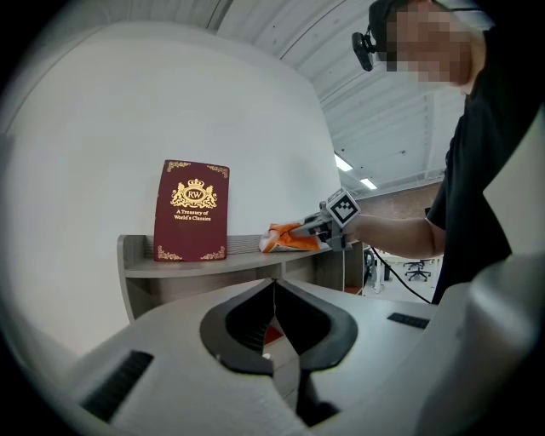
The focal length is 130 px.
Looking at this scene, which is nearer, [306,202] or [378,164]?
[306,202]

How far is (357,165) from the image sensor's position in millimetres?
2818

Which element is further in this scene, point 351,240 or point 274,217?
point 274,217

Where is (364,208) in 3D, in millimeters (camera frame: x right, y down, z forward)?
(3649, -303, 4452)

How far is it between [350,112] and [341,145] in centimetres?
81.0

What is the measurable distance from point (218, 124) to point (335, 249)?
0.550 meters

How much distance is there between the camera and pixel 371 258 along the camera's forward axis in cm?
91.6

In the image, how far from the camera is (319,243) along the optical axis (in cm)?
38.9

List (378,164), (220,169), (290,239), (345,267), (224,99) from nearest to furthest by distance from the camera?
(220,169)
(290,239)
(224,99)
(345,267)
(378,164)

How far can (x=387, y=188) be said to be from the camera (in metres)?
3.690

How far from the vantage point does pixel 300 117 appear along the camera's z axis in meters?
0.677

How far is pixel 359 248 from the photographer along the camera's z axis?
618 mm

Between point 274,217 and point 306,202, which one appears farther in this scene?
point 306,202

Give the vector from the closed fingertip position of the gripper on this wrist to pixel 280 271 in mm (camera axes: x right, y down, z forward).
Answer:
(14, 79, 184)

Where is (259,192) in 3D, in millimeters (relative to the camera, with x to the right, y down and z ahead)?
(-42, -82, 437)

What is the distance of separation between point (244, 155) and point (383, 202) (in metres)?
5.414

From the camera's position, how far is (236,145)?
40.9 centimetres

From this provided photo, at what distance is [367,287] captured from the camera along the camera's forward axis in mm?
2118

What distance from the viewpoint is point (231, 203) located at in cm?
37.6

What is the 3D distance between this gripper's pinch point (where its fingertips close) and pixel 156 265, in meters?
0.227

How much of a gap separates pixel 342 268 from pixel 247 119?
28.18 inches

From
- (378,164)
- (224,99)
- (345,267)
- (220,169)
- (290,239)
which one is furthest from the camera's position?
(378,164)

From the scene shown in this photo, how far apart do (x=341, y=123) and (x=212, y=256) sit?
93.79 inches

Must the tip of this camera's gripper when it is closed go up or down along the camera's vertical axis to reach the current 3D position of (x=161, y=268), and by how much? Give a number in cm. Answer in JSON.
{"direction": "down", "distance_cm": 3.4}

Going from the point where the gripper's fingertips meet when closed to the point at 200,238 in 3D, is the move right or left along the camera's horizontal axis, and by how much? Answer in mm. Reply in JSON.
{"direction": "left", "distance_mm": 158}

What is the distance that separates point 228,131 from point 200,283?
491mm

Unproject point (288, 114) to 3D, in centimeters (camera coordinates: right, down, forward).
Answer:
(9.4, -57.0, 61.2)
